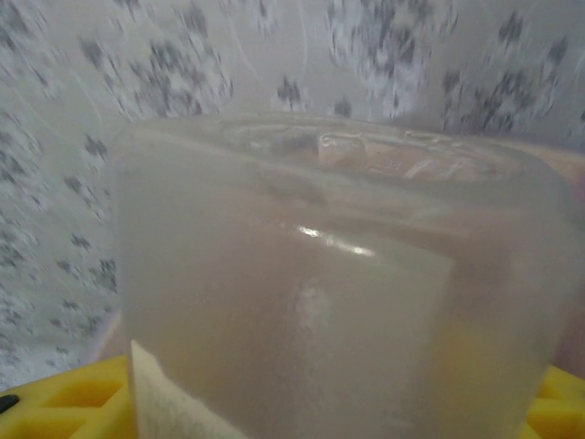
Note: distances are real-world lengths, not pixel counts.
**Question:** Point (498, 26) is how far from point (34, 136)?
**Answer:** approx. 25.3 cm

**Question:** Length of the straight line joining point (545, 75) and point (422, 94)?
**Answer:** approx. 6.8 cm

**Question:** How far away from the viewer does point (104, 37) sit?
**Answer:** approx. 16.6 cm

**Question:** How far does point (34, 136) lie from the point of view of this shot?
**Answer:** approx. 19.8 cm

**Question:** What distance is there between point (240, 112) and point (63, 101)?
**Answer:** approx. 9.2 cm

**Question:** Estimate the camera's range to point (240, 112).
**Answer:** approx. 19.8 cm

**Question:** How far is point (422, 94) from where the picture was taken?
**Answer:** approx. 19.8 cm

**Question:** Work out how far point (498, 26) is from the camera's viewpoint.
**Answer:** approx. 17.6 cm

